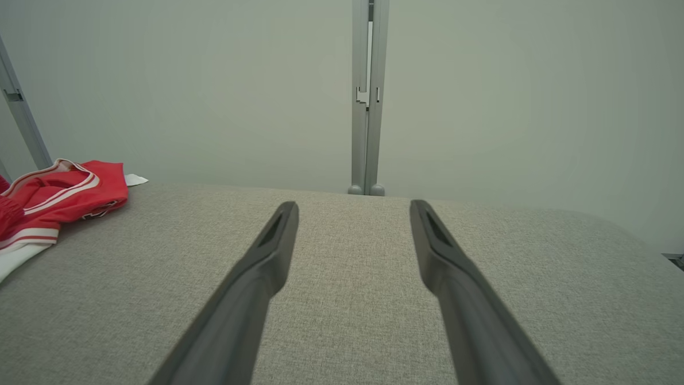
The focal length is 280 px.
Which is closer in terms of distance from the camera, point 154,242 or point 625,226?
point 154,242

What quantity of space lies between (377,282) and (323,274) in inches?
2.06

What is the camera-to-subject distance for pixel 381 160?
693 mm

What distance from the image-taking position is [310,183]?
735mm

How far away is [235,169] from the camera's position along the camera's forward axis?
0.730 m

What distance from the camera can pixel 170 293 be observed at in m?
0.250

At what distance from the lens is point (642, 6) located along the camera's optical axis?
0.481m

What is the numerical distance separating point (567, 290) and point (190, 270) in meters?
0.369

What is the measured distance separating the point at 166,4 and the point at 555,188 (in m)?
0.985

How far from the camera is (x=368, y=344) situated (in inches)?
8.47

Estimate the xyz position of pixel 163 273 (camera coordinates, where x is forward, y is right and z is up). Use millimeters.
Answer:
(273, -173, -78)

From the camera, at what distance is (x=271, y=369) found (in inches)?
7.78

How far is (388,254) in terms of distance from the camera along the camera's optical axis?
0.999 ft

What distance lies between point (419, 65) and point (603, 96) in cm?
40.0

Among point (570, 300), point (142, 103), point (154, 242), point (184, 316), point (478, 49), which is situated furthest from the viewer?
point (142, 103)

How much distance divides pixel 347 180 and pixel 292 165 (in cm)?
14.5

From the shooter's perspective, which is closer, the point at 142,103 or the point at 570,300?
the point at 570,300

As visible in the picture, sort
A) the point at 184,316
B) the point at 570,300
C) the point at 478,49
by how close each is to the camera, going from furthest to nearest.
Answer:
the point at 478,49
the point at 570,300
the point at 184,316

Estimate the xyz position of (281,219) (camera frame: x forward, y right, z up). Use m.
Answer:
(0.099, -0.021, -0.010)

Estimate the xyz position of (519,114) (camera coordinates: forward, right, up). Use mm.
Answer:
(614, 395, 173)

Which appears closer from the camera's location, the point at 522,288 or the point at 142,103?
the point at 522,288

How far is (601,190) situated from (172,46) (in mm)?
1070

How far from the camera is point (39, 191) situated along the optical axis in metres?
0.346
